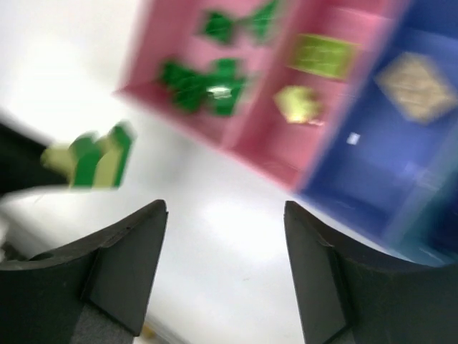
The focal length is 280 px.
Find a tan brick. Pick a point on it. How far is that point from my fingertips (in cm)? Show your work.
Where the fingertips would meet: at (224, 206), depth: about 14.9 cm
Tan brick: at (412, 85), depth: about 23.5 cm
Forward = object depth - fingertip depth = 23.5 - 14.9 = 8.6 cm
Right of the fingertips: about 15.5 cm
Down from the fingertips: about -9.0 cm
Straight-line distance = sqrt(forward^2 + right^2 + down^2) = sqrt(8.6^2 + 15.5^2 + (-9.0)^2) = 19.9 cm
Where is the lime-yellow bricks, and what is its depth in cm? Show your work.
Location: (323, 55)
Edges: (294, 48), (349, 63)
Apparent size = sqrt((349 - 294)^2 + (63 - 48)^2) = 57 px
Actual size: about 5.2 cm
Depth = focal length * actual size / apparent size = 280 * 5.2 / 57 = 25.5 cm
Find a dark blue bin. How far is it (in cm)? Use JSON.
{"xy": [358, 165], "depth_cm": 27.0}
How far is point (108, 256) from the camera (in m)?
0.082
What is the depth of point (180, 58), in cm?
34.1
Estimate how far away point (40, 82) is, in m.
0.524
